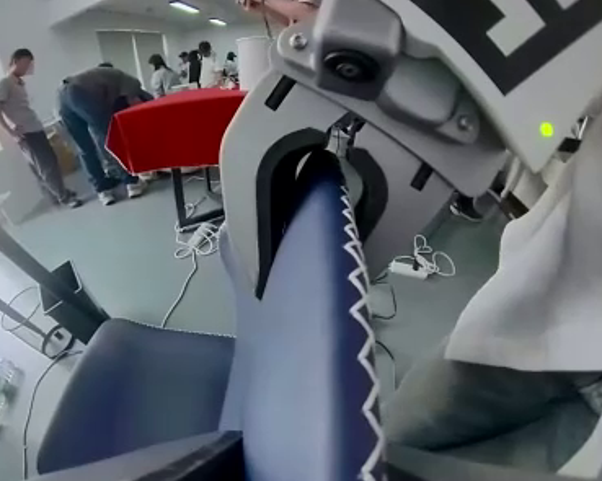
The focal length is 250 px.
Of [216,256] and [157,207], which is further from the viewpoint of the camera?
[157,207]

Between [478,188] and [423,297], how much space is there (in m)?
1.294

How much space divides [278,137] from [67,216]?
8.901 ft

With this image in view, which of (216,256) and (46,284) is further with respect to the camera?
(216,256)

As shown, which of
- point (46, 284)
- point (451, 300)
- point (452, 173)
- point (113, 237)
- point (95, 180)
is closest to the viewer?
point (452, 173)

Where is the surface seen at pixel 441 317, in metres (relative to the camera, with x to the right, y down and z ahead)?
(0.722, 0.355, 1.133)

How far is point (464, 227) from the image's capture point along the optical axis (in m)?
1.808

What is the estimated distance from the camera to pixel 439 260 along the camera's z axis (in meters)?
1.451

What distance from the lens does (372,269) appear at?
0.118 m

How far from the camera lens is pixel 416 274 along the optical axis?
1310mm

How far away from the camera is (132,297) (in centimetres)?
108.3

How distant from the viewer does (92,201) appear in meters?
1.934

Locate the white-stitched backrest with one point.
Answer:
[304,364]

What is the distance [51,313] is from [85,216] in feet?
5.037

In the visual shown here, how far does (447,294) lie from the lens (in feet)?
4.117

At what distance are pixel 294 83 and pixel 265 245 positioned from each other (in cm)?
6.8

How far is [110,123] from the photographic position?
150.7 centimetres

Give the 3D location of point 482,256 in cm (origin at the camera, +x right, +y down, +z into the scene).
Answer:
(126.4, 5.3, 155.8)
